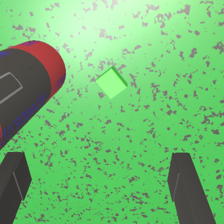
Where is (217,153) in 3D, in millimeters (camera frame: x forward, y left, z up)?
(239, -108, -43)

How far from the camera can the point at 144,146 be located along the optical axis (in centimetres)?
24.8

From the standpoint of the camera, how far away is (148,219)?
0.966ft

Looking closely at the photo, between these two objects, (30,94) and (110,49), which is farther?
(110,49)

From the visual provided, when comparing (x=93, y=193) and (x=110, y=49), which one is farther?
(x=93, y=193)

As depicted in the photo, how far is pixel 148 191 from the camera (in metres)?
0.274

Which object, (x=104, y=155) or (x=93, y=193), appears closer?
(x=104, y=155)

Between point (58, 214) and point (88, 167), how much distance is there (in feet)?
0.316

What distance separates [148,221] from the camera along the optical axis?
0.295m

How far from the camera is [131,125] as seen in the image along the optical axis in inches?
9.39

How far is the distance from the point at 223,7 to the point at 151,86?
0.084 metres

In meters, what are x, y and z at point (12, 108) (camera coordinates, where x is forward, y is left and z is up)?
(0.132, 0.056, 0.002)

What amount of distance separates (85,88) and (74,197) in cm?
14.9

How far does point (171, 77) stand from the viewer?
21.1cm

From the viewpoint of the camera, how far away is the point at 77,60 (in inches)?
8.52

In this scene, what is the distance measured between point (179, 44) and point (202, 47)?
1.9cm

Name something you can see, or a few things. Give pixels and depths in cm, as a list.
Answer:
- block (112, 82): 21.0 cm
- can (1, 100): 12.5 cm

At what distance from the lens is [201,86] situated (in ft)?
0.692
